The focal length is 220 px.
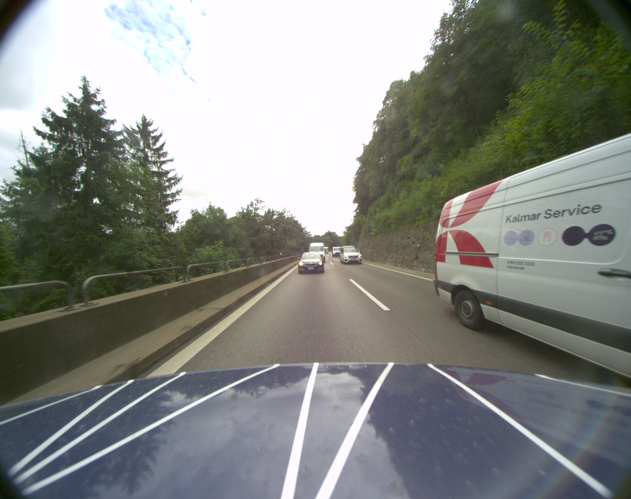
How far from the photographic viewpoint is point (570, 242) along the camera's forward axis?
2.39 metres

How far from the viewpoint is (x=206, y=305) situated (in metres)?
6.05

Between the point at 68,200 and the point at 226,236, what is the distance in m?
11.5

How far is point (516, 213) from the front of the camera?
3.07m

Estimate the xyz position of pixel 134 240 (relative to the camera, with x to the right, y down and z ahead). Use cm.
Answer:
(-1048, -64, 1276)

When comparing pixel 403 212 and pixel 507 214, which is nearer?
pixel 507 214

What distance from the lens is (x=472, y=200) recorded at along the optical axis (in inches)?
157

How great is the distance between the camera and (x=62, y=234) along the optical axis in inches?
393

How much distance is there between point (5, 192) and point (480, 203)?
81.6 feet

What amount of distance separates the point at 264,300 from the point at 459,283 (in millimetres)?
5816

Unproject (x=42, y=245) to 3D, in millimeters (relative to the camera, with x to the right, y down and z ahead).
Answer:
(-12919, -295, 10444)

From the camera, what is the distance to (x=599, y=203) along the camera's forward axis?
8.68 feet

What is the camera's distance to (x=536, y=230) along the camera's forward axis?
9.32ft

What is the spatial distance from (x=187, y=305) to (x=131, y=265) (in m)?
11.6

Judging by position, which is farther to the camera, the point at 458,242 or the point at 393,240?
the point at 393,240

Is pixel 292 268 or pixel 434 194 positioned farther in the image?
pixel 292 268

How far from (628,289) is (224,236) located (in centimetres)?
2269

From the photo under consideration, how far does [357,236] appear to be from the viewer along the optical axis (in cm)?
3951

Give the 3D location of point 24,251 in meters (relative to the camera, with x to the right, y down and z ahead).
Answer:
(-13.04, -0.02, 9.89)

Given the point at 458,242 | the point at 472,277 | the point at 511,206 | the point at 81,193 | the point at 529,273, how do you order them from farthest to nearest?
the point at 81,193
the point at 458,242
the point at 472,277
the point at 511,206
the point at 529,273

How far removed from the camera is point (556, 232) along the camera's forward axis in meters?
2.53

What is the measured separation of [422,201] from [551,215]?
14131 mm

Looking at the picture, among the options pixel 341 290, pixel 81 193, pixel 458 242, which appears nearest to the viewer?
pixel 458 242
